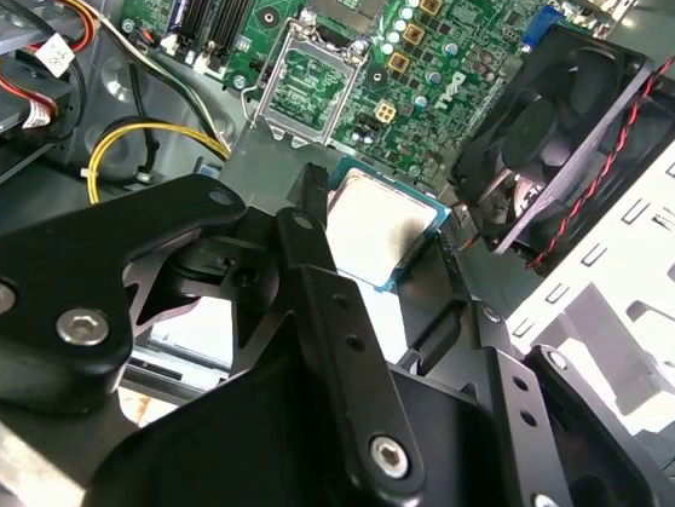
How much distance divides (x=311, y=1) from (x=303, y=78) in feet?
0.145

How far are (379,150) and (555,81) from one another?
0.126m

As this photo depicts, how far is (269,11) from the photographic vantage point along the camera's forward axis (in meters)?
0.284

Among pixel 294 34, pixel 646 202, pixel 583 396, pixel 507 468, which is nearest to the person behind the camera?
pixel 507 468

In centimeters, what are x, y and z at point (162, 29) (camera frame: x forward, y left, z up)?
(28.7, 10.6, 13.5)

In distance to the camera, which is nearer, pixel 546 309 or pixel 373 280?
pixel 373 280

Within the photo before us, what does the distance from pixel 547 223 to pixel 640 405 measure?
6.51 inches

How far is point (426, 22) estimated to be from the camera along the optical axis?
11.27 inches

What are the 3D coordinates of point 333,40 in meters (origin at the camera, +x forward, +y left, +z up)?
(0.292, 0.003, 0.130)

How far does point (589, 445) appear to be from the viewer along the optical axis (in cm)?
9.9

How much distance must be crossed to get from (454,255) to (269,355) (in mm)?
72

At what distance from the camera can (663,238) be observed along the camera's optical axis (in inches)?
15.02

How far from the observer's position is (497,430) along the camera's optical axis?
8.1 centimetres

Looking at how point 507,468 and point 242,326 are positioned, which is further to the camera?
point 242,326

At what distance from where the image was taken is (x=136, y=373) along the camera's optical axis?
0.231 metres

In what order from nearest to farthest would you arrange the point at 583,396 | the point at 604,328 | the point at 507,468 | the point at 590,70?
1. the point at 507,468
2. the point at 583,396
3. the point at 590,70
4. the point at 604,328

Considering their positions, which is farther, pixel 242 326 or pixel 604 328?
pixel 604 328

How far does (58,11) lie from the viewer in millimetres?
260

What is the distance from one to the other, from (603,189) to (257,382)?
0.547 ft

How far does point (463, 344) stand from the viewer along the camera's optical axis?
0.374ft

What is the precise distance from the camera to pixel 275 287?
10.8cm

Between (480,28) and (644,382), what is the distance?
0.239 m

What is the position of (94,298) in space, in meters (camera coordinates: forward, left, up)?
(0.069, 0.035, -0.007)
